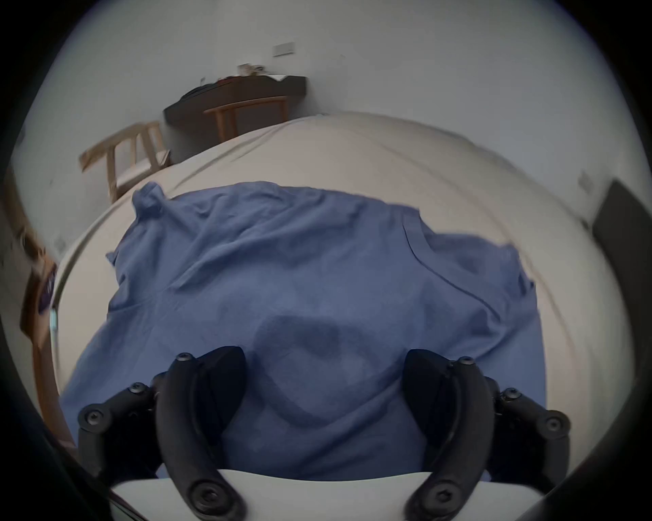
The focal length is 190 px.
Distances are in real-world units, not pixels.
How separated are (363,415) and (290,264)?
10.5cm

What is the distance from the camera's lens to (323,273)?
0.429 ft

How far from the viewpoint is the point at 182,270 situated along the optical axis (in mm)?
127

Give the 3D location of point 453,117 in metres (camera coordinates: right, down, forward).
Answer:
(0.714, -0.808, 0.728)

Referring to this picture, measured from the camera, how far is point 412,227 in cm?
16.1

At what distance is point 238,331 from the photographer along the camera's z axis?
0.102m

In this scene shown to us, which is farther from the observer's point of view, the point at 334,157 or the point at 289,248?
the point at 334,157

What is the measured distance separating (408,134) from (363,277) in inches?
20.49

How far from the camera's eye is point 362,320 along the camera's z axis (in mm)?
106

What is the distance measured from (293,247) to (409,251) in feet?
0.294

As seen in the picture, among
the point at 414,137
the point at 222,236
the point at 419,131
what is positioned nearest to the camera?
the point at 222,236

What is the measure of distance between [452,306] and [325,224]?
113mm

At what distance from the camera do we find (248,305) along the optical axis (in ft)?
0.367

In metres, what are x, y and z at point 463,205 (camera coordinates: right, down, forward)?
(0.174, -0.071, 0.198)

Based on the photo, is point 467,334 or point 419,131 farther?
point 419,131

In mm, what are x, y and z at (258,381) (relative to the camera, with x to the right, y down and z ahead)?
(-37, 66, 89)

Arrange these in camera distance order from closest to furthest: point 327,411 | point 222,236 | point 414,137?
point 327,411 → point 222,236 → point 414,137

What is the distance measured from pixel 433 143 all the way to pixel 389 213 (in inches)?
16.79

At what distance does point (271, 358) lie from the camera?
3.77 inches

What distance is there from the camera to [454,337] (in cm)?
10.0

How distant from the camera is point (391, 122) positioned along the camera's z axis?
0.548 m

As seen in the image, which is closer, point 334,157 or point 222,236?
point 222,236

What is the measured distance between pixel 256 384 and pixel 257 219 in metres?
0.129
